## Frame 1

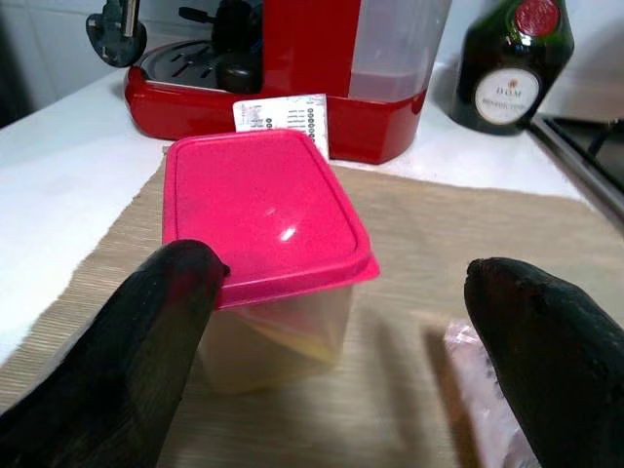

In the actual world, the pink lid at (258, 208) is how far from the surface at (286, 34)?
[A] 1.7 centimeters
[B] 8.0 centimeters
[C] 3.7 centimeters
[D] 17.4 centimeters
D
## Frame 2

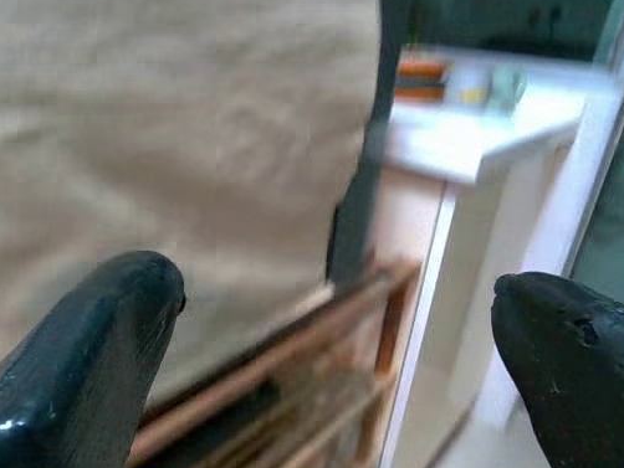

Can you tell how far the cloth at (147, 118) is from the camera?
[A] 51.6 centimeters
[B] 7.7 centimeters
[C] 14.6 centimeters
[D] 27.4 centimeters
D
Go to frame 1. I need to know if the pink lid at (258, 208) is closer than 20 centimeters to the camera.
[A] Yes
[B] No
A
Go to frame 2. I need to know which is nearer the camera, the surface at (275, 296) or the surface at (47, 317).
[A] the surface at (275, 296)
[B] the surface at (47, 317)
B
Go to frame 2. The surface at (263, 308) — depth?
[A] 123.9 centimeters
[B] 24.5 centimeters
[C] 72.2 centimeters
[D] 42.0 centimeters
D
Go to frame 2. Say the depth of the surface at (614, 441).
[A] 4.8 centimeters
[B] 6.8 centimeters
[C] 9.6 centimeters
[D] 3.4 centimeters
B
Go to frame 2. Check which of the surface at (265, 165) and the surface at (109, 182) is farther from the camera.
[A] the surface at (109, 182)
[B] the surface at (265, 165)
B
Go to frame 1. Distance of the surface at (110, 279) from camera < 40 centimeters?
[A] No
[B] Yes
B
